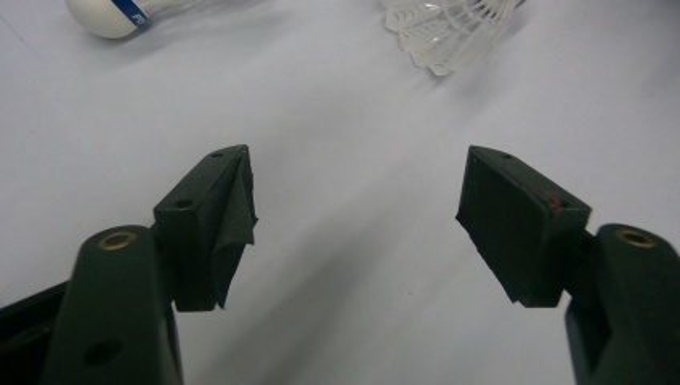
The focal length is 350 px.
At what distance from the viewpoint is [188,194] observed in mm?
76

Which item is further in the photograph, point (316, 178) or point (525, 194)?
point (316, 178)

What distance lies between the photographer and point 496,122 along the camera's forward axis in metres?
0.167

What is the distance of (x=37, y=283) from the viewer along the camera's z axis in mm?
117

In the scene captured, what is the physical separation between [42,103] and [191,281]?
11.9 cm

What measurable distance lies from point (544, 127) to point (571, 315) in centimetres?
12.5

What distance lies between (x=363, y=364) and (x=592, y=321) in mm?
78

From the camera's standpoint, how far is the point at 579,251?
75 millimetres

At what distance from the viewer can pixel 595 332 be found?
0.065 meters

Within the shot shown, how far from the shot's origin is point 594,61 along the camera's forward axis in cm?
19.0

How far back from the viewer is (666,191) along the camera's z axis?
0.169m

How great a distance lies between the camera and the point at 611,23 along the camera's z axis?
20.3cm

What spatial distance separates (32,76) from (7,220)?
61 millimetres

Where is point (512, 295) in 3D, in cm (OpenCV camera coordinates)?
(4.3, 2.6, 8.7)

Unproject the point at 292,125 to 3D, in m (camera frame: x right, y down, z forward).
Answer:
(-0.021, -0.029, 0.151)

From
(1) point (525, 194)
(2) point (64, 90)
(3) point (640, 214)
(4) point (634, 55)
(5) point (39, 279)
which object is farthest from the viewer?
(4) point (634, 55)

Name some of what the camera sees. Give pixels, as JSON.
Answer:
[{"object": "blue-banded cork", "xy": [108, 13]}]

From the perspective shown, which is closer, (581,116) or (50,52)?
(50,52)
